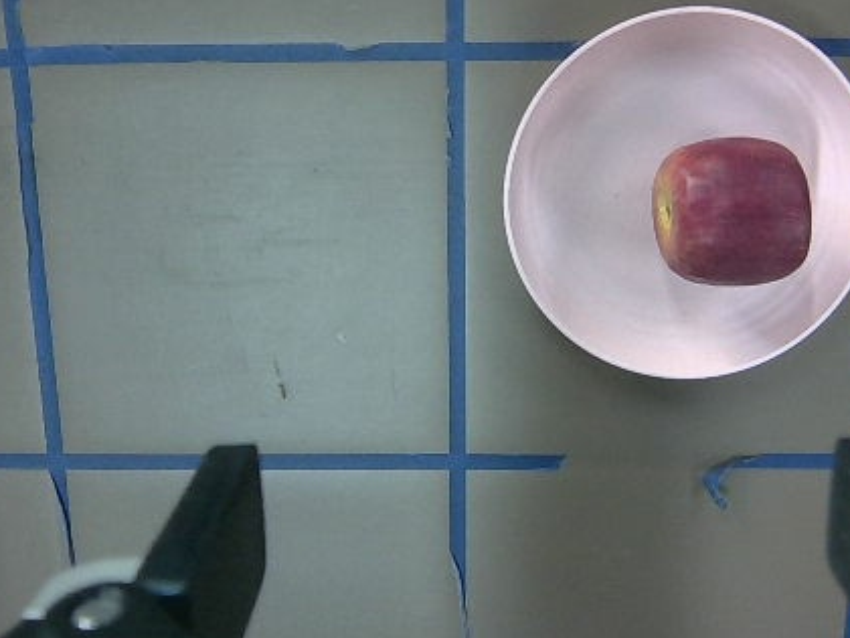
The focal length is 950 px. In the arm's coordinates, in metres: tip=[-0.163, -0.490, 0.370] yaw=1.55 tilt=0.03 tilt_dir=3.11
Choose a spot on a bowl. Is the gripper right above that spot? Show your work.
Bowl: pixel (683, 75)
Spot straight below the gripper: (512, 197)
Offset right in the image ≈ 0.091 m
Offset up in the image ≈ 0.062 m
Image right, in the arm's axes = (cos(yaw), sin(yaw)) = (cos(1.55), sin(1.55)) = (0.021, 1.000)
Image up, in the arm's axes = (-sin(yaw), cos(yaw)) = (-1.000, 0.021)
Move = offset right × image right + offset up × image up = 0.091 × (0.021, 1.000) + 0.062 × (-1.000, 0.021) = (-0.060, 0.092) m
Target = tip + move = (-0.163, -0.490) + (-0.060, 0.092) = (-0.223, -0.398) m
Distance to move = √((-0.060)² + 0.092²) = 0.110 m
Lined up (within 0.02 m)? 0.110 ≥ 0.02, so no
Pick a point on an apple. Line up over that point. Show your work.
Apple: pixel (731, 197)
Spot straight below the gripper: (512, 197)
Offset right in the image ≈ 0.102 m
Offset up in the image ≈ 0.005 m
Image right, in the arm's axes = (cos(yaw), sin(yaw)) = (cos(1.55), sin(1.55)) = (0.021, 1.000)
Image up, in the arm's axes = (-sin(yaw), cos(yaw)) = (-1.000, 0.021)
Move = offset right × image right + offset up × image up = 0.102 × (0.021, 1.000) + 0.005 × (-1.000, 0.021) = (-0.003, 0.102) m
Target = tip + move = (-0.163, -0.490) + (-0.003, 0.102) = (-0.166, -0.388) m
Distance to move = √((-0.003)² + 0.102²) = 0.102 m
Lined up to begin with (within 0.02 m)? 0.102 ≥ 0.02, so no
